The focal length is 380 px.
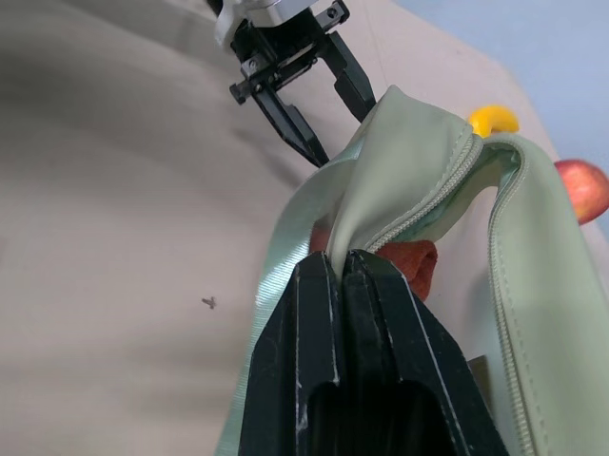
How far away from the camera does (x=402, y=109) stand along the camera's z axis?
126mm

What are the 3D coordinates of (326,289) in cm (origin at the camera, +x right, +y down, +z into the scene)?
(0.5, 1.2, 7.3)

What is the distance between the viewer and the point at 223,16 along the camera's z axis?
23.4 centimetres

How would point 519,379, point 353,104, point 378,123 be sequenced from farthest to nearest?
point 353,104 → point 378,123 → point 519,379

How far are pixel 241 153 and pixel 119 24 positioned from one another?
14.7cm

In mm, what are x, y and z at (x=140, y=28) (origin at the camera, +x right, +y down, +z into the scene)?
(-130, -163, 304)

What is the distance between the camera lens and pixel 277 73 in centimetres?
24.8

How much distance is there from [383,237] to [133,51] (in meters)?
0.275

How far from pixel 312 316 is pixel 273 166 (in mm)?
234

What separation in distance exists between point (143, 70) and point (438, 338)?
0.968 feet

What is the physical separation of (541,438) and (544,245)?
50mm

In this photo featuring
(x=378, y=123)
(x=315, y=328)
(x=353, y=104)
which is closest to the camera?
(x=315, y=328)

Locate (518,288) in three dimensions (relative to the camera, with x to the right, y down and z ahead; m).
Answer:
(0.058, 0.016, 0.099)

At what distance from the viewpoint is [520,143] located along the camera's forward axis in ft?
0.384

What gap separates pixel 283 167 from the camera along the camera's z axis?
29.5 centimetres

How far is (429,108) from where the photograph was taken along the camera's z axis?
0.128 meters

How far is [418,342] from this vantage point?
2.46 inches

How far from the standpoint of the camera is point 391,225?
0.106 metres

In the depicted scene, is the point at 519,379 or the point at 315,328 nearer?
the point at 315,328

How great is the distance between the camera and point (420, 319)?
6.7 centimetres

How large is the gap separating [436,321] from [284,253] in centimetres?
8.4

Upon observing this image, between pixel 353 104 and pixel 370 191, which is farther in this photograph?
pixel 353 104

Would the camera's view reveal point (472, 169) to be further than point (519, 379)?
Yes
